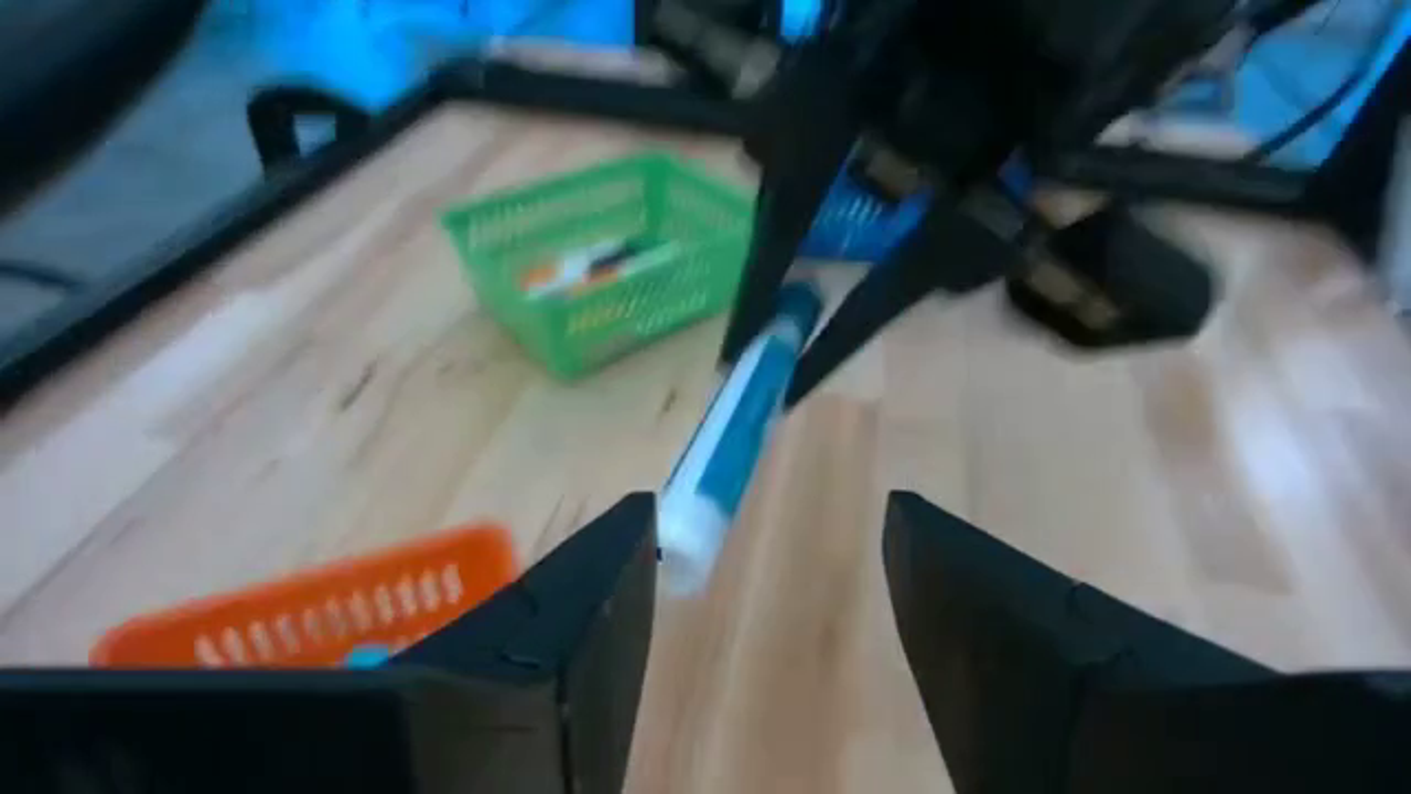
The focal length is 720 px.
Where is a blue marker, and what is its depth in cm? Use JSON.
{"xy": [697, 506], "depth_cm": 15.4}
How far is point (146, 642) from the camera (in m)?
0.198
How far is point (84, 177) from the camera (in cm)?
222.7
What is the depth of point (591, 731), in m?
0.070
